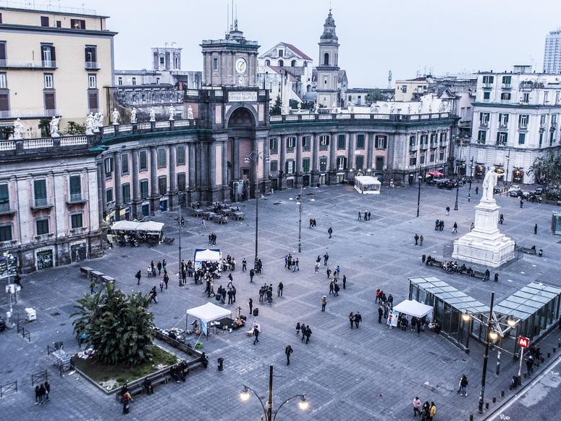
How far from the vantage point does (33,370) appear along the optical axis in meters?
33.7

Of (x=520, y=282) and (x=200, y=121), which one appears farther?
(x=200, y=121)

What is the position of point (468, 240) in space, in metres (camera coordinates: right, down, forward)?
(17.92, 2.82, 57.76)

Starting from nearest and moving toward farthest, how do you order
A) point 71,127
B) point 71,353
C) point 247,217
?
point 71,353, point 71,127, point 247,217

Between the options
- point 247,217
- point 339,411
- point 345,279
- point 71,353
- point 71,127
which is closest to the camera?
point 339,411

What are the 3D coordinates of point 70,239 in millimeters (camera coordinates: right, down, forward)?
(-18261, 2517, 52215)

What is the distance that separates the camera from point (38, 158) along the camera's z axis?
48839 mm

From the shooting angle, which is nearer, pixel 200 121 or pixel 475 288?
pixel 475 288

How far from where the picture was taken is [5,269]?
4820 cm

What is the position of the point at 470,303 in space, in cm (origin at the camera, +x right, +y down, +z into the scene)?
(1247, 609, 3992)

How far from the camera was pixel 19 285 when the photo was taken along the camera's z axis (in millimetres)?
44404

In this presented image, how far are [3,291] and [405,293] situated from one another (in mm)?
30693

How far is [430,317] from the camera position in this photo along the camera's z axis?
41894 millimetres

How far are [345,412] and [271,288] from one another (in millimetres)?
16645

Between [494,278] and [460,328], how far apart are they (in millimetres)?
15143

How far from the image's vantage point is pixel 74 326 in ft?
125

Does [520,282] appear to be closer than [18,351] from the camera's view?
No

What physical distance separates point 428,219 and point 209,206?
88.9ft

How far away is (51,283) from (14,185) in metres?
8.39

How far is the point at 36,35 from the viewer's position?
62.9 metres

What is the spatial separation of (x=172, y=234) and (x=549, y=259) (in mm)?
37495

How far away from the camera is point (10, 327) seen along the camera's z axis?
39.2m

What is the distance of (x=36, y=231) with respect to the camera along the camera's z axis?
50.0m
